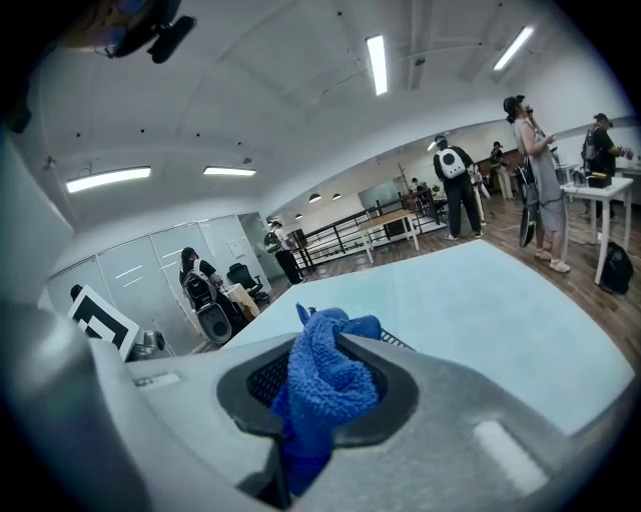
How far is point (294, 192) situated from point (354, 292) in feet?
13.325

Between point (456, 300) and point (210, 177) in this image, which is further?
point (210, 177)

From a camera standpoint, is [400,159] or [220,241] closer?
[220,241]

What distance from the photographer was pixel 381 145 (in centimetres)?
290.2

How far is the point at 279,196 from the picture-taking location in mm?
4263

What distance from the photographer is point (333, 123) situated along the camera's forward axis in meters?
2.989

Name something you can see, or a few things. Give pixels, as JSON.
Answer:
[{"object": "bunched blue cloth", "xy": [323, 386]}]

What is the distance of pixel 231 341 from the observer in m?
0.610

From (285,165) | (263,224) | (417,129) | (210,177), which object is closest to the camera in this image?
(417,129)

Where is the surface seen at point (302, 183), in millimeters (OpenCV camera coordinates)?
(-546, -2051, 3890)

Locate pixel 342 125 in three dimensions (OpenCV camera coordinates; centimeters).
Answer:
(46.5, -322.0, 296.1)

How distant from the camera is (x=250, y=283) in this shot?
330.0 cm

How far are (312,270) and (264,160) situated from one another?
11.530 feet

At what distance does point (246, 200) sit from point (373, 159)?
3.665 m

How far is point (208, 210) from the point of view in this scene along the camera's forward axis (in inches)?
120.69

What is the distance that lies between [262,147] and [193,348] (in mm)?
4827

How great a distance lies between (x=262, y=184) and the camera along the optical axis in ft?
14.022

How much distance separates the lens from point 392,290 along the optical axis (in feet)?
1.831
